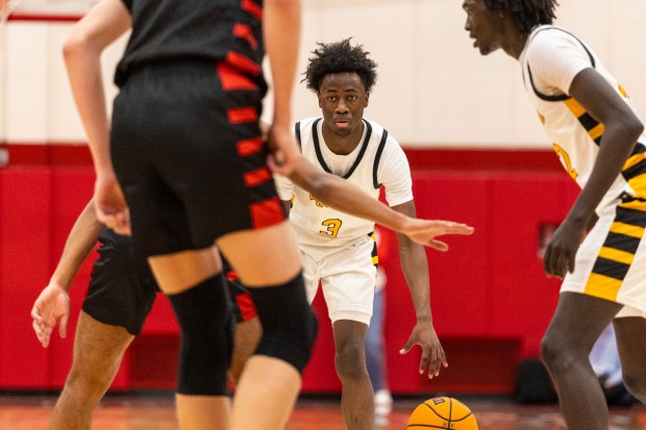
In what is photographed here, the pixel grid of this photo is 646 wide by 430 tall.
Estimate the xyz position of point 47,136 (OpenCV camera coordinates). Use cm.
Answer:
(-274, -78, 1958)

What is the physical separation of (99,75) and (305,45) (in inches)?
558

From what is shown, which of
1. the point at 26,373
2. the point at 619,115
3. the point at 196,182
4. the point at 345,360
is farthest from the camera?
the point at 26,373

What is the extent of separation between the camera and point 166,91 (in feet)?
18.0

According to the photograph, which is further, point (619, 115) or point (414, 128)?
point (414, 128)

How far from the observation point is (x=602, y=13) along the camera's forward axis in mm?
20094

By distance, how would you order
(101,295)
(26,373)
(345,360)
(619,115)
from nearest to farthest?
(619,115)
(101,295)
(345,360)
(26,373)

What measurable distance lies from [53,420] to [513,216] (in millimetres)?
10659

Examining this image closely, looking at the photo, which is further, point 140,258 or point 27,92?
point 27,92

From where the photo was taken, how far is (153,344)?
18812 millimetres

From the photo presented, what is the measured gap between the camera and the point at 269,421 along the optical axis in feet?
18.4

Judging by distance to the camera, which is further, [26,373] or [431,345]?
[26,373]

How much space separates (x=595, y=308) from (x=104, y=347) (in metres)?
2.17

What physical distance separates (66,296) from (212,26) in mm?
2115

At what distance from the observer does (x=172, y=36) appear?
555 cm

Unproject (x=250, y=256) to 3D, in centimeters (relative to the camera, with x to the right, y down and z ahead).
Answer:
(-21, 12, 562)

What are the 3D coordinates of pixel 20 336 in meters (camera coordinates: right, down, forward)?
(-2.76, 1.11, 17.95)

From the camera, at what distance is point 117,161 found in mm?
5699

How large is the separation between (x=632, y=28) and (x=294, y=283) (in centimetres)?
1481

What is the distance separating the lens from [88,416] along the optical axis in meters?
8.13

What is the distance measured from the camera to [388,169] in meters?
10.4

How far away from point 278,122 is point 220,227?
43 centimetres

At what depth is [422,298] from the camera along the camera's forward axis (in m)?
9.58
